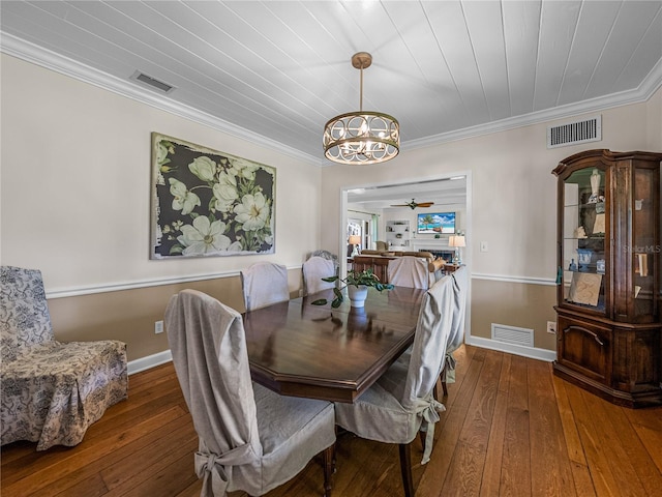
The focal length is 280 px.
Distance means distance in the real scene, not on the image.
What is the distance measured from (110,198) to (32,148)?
0.53 metres

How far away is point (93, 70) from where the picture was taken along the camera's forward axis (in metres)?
2.15

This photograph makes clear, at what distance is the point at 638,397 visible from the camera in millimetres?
2008

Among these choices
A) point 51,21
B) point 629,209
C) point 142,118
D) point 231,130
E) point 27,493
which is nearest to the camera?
point 27,493

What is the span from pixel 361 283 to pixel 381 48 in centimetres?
160

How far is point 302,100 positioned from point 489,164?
2139 mm

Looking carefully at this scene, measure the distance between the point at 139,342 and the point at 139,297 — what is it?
0.40 m

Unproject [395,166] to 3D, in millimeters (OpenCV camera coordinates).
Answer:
(884, -1124, 3805)

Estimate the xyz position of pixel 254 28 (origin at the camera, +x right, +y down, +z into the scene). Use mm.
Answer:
(-470, -1358, 1720)

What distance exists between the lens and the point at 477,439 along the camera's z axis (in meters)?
1.69

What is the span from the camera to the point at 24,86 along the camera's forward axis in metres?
1.92

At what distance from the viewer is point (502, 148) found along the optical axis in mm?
3027

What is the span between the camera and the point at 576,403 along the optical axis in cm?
205

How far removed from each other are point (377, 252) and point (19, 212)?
225 inches

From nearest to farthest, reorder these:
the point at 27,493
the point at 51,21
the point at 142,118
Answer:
the point at 27,493, the point at 51,21, the point at 142,118

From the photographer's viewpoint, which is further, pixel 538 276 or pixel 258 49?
pixel 538 276

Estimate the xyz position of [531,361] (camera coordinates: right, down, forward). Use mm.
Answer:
(1983, 1122, 2758)

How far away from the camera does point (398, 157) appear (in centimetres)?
377

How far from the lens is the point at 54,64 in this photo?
2.00m

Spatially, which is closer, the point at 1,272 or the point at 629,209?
the point at 1,272

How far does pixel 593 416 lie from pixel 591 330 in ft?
2.18

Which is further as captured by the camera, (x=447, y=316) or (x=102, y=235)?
(x=102, y=235)

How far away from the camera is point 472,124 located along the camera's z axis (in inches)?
122
